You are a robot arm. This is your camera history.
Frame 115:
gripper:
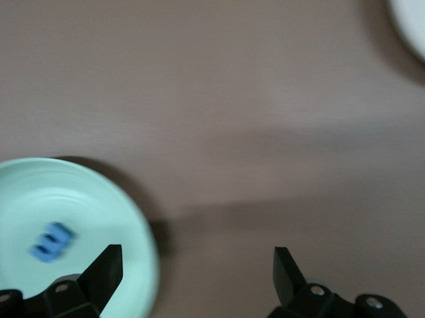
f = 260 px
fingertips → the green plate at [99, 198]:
130 mm
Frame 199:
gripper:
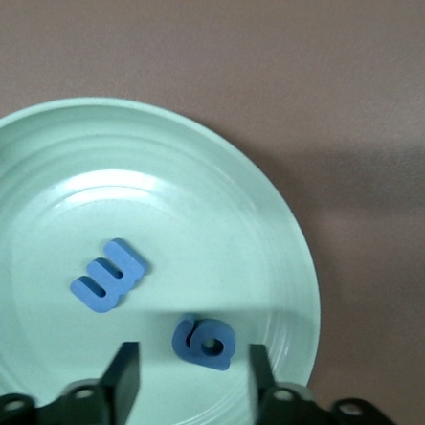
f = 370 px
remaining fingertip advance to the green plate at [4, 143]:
13 mm
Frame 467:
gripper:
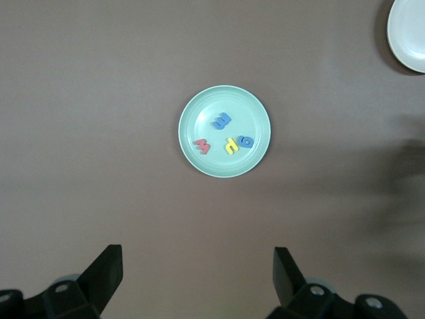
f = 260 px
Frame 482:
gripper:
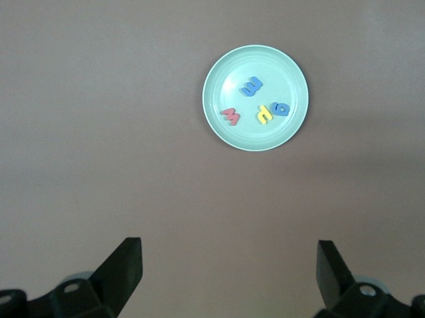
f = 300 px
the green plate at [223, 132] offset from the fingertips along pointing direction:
426 mm
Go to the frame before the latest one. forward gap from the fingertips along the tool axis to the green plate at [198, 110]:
417 mm
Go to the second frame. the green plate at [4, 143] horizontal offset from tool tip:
left 86 mm
